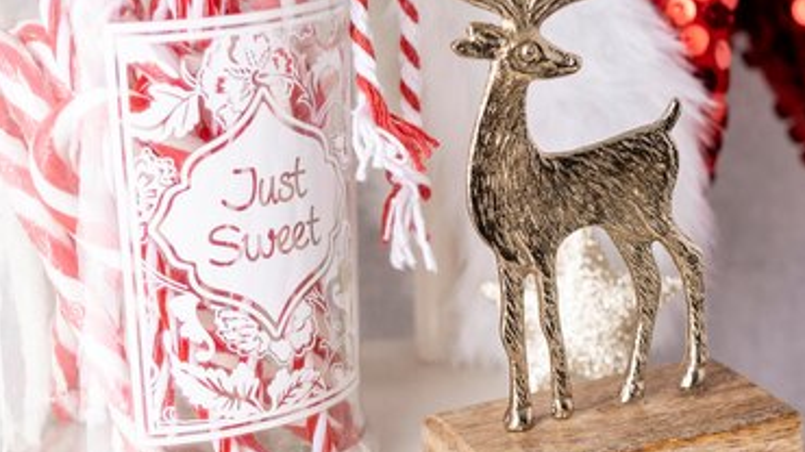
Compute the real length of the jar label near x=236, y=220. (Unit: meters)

About 0.117 meters

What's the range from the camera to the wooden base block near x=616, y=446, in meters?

About 0.724 meters

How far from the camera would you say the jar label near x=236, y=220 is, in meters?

About 0.699 meters

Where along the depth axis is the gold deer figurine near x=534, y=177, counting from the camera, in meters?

About 0.721 meters

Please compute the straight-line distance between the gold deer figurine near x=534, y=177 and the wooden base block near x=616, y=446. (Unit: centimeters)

About 8.1 centimeters

